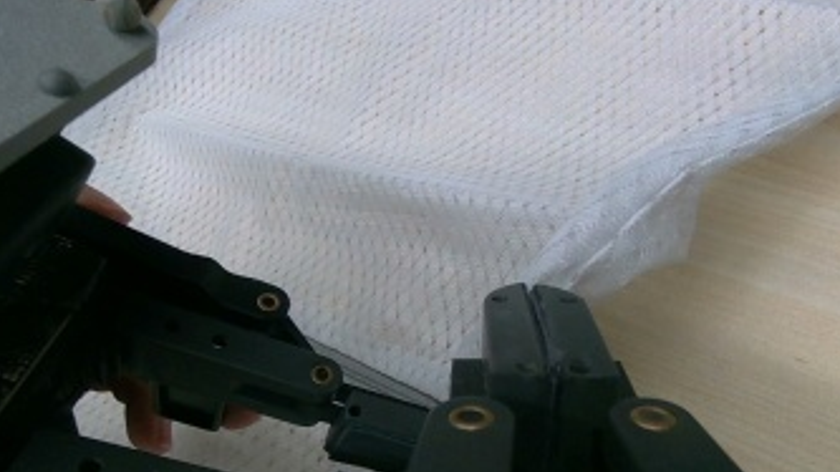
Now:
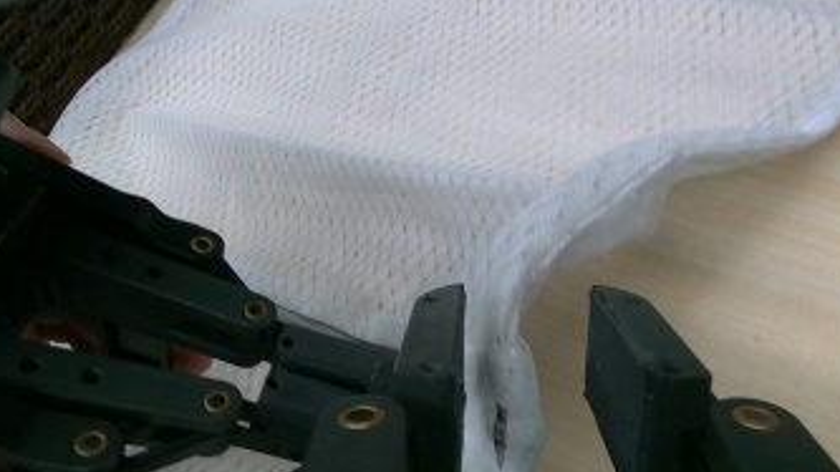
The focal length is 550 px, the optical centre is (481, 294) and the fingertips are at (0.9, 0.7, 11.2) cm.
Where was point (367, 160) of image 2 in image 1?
[384, 178]
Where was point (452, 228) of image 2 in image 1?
[476, 248]
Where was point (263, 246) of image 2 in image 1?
[279, 265]
